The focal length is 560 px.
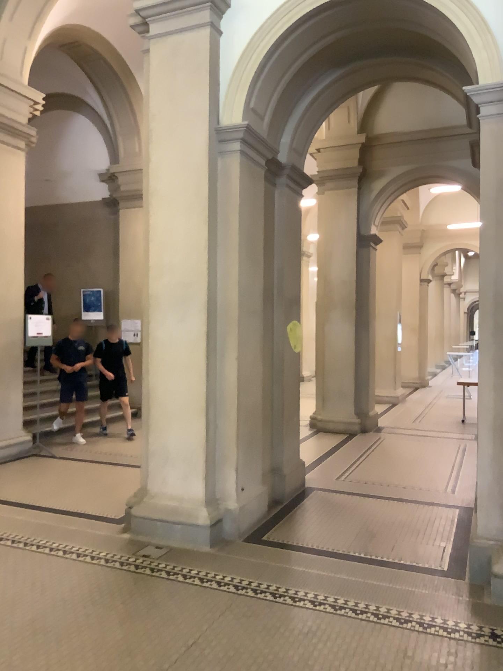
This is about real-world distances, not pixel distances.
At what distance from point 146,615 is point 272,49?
3.98 metres

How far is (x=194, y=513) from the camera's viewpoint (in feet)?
14.2

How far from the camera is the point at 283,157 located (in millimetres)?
4855

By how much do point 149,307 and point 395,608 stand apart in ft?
9.14

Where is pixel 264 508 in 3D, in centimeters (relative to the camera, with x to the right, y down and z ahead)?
(12, 153, 476)

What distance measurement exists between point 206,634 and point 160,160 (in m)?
3.35

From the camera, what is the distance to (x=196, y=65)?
4.36 m

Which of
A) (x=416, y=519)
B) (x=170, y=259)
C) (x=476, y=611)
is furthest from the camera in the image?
(x=416, y=519)

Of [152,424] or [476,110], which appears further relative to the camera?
[152,424]

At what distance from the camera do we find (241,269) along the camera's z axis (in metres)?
4.70

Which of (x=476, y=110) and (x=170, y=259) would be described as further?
(x=170, y=259)

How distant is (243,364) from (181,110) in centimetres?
208

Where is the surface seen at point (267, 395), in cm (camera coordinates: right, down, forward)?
(14, 58, 486)

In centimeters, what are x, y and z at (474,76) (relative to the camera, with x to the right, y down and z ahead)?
(150, -169, 376)

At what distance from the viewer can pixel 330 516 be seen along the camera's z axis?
4773mm

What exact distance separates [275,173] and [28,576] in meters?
3.59

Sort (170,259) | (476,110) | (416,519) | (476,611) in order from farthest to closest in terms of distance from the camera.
(416,519) > (170,259) > (476,110) > (476,611)

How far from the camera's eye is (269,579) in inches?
142

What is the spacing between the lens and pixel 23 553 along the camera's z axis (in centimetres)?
400

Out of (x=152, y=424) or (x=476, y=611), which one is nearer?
(x=476, y=611)

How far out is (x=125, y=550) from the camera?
4.04m

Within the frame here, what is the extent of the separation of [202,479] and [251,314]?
1403 millimetres

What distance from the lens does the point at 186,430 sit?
171 inches
